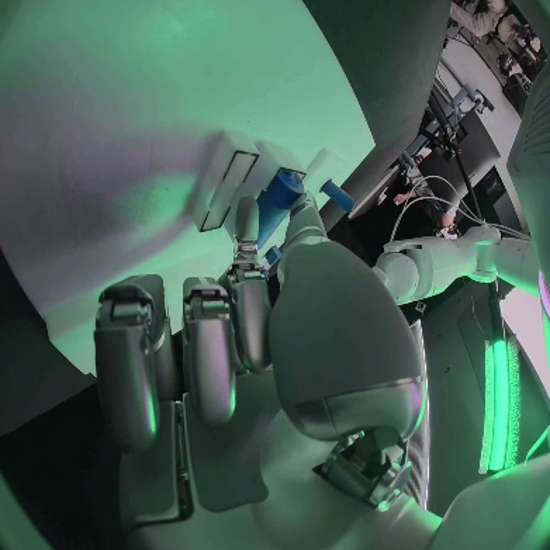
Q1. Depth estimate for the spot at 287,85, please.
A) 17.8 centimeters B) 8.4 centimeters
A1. B

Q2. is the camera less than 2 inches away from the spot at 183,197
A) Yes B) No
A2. B

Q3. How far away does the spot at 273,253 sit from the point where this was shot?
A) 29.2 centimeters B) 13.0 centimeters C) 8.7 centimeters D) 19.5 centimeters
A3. A

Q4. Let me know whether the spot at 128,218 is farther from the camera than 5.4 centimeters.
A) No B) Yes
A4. B

